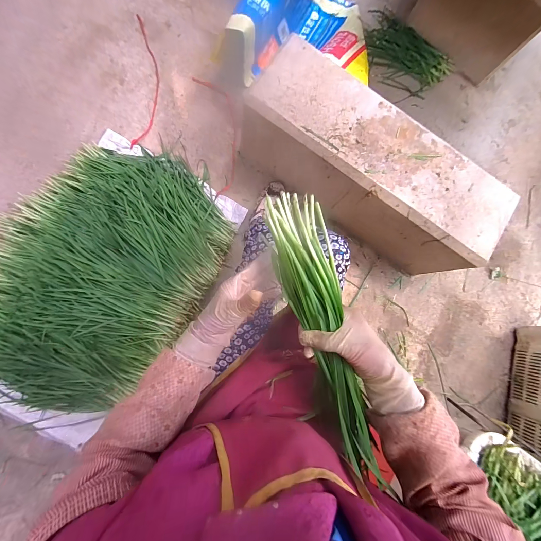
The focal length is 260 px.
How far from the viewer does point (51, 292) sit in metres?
0.658

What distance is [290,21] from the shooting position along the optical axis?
3.191ft

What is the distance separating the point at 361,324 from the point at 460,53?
4.111 feet

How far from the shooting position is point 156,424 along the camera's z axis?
0.322 meters

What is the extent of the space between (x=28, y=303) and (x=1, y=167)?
569mm

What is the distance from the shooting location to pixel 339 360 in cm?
34.0

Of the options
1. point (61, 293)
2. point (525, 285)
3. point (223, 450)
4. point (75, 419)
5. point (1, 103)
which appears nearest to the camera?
point (223, 450)

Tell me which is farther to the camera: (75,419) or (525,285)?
(525,285)

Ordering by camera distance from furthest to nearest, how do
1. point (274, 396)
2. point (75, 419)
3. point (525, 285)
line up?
point (525, 285), point (75, 419), point (274, 396)

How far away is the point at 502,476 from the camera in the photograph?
513mm

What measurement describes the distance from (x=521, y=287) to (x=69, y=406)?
1.674 meters

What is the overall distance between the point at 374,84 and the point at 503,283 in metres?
0.962

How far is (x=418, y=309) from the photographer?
0.978 metres

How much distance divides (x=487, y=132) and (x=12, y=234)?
1689 mm

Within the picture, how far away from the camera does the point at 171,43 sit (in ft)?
3.207

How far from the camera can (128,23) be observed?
3.149ft

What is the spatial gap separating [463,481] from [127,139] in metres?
1.176

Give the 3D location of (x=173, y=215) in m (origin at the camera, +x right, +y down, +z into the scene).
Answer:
(-0.280, -0.158, 0.743)

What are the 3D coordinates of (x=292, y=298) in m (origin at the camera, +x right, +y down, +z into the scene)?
(0.028, 0.036, 0.334)

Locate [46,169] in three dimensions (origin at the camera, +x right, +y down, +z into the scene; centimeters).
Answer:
(-76.8, -34.7, 88.0)

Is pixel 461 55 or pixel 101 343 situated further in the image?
pixel 461 55

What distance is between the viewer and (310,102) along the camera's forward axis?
2.210 ft

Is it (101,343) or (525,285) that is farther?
(525,285)
